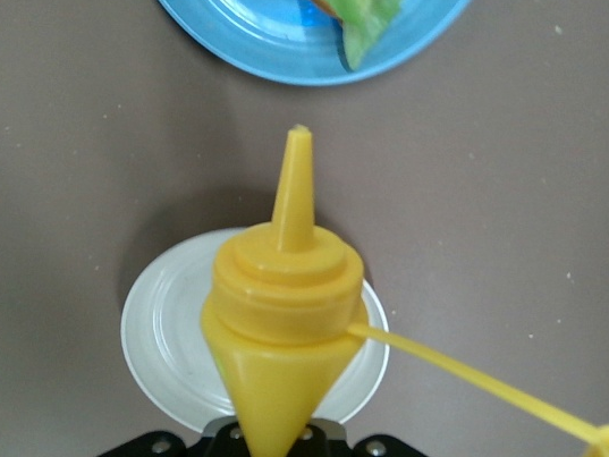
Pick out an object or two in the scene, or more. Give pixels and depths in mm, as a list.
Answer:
- blue plate [244,25]: 241 mm
- bottle [282,309]: 99 mm

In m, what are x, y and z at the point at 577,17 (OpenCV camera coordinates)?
(0.161, -0.124, 0.256)

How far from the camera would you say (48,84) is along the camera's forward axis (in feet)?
0.875

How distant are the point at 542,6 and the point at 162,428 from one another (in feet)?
1.411

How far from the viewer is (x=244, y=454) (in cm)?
10.8

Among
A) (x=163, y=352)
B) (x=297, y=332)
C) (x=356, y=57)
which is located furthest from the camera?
(x=163, y=352)

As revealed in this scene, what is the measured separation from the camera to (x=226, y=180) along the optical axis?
293mm

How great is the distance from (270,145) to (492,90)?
144 mm

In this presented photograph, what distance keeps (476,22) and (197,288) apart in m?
0.250

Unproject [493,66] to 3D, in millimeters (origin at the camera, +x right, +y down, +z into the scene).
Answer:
(116, -99, 267)

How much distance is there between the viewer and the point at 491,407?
389 millimetres

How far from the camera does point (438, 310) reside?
0.342 metres

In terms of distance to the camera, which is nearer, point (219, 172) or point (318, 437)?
point (318, 437)

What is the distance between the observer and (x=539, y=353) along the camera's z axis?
362 mm

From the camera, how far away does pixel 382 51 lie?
0.242 m

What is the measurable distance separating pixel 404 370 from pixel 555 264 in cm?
14.6

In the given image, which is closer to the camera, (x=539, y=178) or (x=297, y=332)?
(x=297, y=332)

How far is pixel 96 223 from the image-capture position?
11.99 inches
